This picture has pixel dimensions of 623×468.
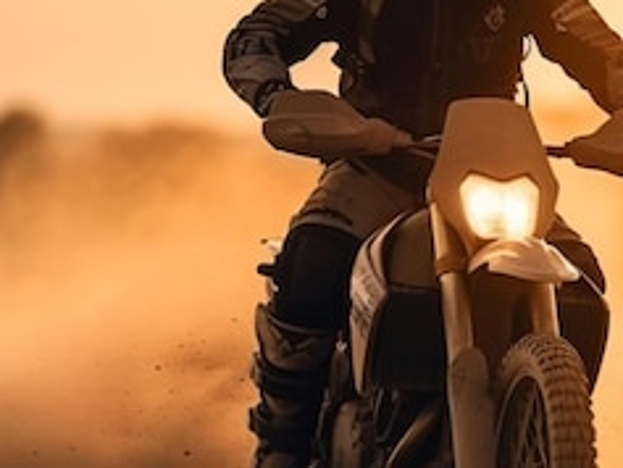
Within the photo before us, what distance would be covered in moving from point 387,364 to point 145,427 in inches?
197

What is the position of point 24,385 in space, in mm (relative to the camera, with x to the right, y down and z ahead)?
(-1472, 777, 19667)

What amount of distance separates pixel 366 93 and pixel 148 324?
602 centimetres

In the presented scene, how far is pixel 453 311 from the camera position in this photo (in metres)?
13.0

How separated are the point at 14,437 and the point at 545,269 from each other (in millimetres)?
6649

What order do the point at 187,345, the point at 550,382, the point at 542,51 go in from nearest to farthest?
the point at 550,382 → the point at 542,51 → the point at 187,345

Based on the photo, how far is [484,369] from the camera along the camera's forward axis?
1292 centimetres

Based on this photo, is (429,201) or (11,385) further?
(11,385)

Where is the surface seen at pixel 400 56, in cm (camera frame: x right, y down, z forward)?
(33, -66, 1409)

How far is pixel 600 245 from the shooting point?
24431 mm

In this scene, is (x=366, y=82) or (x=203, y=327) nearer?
(x=366, y=82)

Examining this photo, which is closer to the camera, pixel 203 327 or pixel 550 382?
pixel 550 382

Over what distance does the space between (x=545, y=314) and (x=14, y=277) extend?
36.4 ft

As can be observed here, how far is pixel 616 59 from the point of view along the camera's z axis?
1437cm

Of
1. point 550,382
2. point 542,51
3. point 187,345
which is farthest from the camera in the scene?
point 187,345

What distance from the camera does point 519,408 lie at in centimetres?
1278

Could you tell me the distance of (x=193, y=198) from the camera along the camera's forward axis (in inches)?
949

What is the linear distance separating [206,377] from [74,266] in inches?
191

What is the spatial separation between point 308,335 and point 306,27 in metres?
1.16

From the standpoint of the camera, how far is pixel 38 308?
21702 millimetres

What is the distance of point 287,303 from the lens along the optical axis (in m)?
14.3

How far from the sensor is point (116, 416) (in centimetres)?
1854

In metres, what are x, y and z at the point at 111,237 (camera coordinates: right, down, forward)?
(-1.25, 0.02, 23.96)
